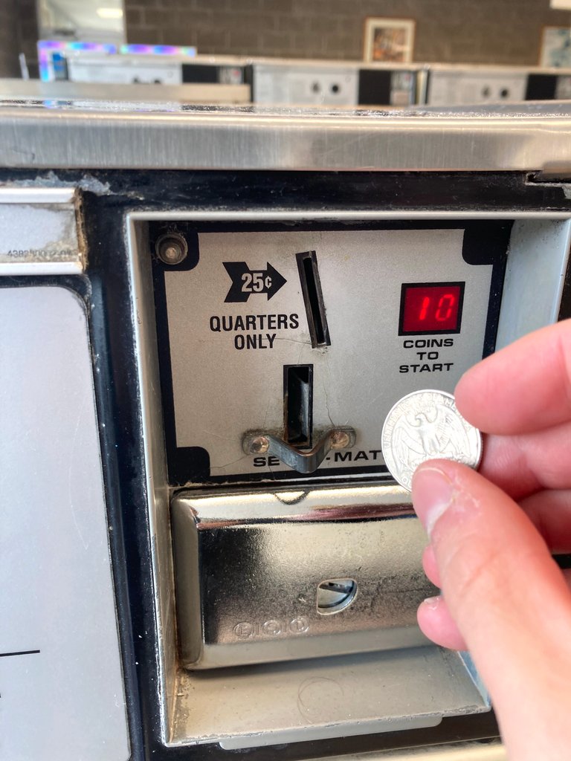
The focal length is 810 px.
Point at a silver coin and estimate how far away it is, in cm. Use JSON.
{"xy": [427, 435], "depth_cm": 22.3}
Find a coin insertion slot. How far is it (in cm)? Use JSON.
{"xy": [313, 299], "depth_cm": 21.9}
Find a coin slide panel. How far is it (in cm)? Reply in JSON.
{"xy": [318, 330], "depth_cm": 22.1}
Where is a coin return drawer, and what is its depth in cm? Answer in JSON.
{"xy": [296, 575], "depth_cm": 23.4}
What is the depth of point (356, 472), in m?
0.24
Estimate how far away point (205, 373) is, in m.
0.22
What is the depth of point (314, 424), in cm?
23.1
